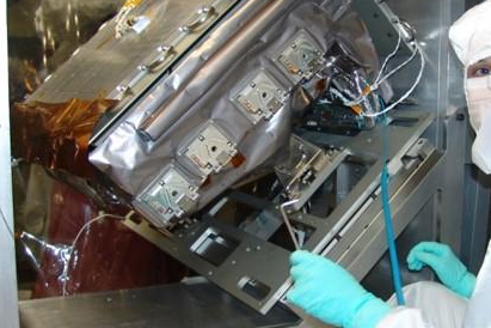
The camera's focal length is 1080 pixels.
1. How far should the jaws open to grab the teal nitrile glove @ x=335, y=296? Answer in a sentence.
The real-world width of the teal nitrile glove @ x=335, y=296 is close to 0.09 m.
2. Need depth of the blue cable @ x=390, y=214 from the camera. Answer in a sentence.
The image puts the blue cable @ x=390, y=214 at a depth of 2.10 m.
3. Estimate depth: the teal nitrile glove @ x=335, y=296. Answer in a sentence.
Measured from the camera, the teal nitrile glove @ x=335, y=296 is 1.77 m away.
